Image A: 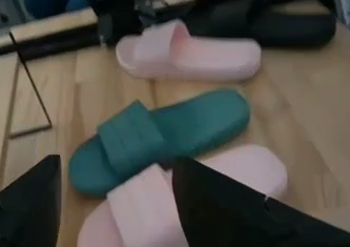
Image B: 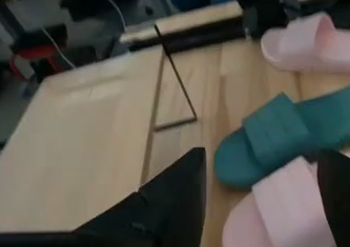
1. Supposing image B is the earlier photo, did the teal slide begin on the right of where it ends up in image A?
Yes.
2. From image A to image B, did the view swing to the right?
No.
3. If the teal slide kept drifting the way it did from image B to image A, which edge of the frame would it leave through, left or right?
Left.
